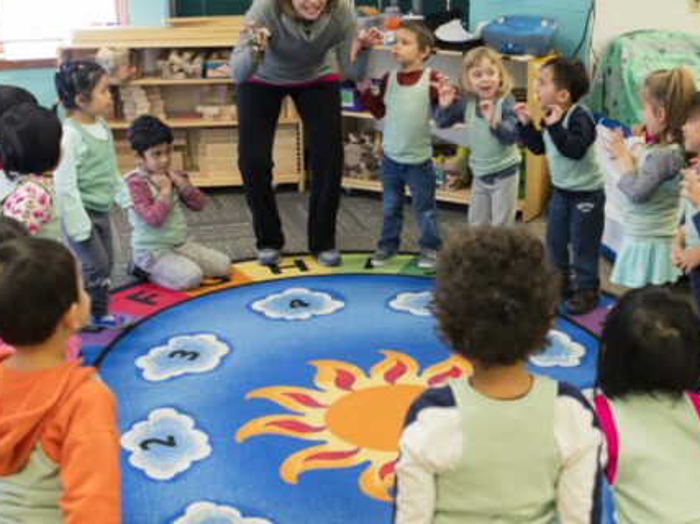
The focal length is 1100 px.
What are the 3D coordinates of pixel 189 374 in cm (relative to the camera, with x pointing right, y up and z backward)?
(-51, -36, -358)

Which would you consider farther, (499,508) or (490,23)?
(490,23)

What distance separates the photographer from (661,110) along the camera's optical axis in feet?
10.8

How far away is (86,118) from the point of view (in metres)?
3.93

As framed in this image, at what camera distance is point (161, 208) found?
13.9ft

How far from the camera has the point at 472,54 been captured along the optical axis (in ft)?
13.5

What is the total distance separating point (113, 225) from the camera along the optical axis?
18.0ft

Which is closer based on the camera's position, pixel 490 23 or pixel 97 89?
pixel 97 89

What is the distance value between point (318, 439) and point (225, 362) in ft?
2.16

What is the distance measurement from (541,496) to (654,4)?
3946 millimetres

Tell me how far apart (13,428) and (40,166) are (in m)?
1.61

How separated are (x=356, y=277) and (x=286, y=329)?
0.66 meters

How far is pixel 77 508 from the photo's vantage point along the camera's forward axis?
174 centimetres

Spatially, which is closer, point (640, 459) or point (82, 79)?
point (640, 459)

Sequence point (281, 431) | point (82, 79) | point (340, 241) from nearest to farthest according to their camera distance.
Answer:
point (281, 431), point (82, 79), point (340, 241)

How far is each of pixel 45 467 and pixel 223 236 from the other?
342cm

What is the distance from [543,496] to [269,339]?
223 cm

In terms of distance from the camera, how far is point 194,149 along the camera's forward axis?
620cm

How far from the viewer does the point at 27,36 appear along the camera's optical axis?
6.46 meters

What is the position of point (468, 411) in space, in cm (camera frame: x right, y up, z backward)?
(18, -23, -164)

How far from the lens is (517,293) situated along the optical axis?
1.67 m

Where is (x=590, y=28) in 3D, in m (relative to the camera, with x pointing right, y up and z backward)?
(1.12, 1.09, -5.05)

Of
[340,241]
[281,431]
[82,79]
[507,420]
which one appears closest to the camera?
[507,420]
